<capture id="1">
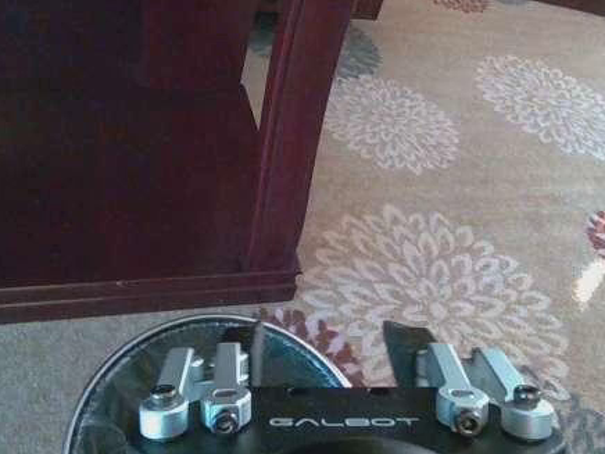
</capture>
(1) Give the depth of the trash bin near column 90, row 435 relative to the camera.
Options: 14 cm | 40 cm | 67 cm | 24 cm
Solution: 40 cm
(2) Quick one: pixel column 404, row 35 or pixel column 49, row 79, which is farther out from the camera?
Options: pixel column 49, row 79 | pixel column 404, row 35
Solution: pixel column 404, row 35
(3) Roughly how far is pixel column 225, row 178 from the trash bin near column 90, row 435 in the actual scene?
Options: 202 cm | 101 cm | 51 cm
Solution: 51 cm
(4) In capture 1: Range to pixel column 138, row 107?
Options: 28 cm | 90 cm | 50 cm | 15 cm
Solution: 90 cm
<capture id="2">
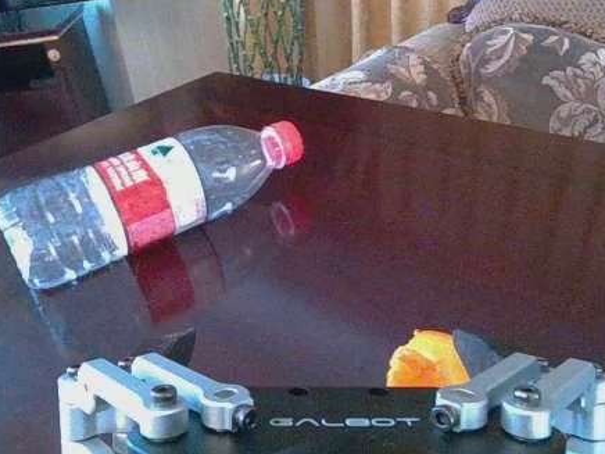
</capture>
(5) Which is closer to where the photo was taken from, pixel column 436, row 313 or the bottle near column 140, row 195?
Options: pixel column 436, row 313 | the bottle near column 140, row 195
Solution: pixel column 436, row 313
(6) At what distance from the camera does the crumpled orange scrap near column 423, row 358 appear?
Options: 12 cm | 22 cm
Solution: 22 cm
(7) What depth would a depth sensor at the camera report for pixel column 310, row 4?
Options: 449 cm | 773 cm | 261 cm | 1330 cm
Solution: 261 cm
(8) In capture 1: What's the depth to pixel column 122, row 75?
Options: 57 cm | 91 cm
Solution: 91 cm
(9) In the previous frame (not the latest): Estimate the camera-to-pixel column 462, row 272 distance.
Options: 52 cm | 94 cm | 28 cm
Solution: 94 cm
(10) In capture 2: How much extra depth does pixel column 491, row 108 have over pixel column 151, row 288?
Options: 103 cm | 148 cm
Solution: 103 cm
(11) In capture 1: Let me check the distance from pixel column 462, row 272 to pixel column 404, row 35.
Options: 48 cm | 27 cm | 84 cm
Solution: 84 cm
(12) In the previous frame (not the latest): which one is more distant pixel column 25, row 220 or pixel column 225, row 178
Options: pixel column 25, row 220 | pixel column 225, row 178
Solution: pixel column 225, row 178
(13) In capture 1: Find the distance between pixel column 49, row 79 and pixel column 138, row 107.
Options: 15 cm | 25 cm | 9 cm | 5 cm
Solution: 15 cm
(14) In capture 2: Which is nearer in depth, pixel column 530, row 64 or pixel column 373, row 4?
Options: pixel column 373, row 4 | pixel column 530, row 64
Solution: pixel column 530, row 64
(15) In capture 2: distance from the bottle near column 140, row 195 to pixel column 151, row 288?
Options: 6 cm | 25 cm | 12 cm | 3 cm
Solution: 6 cm
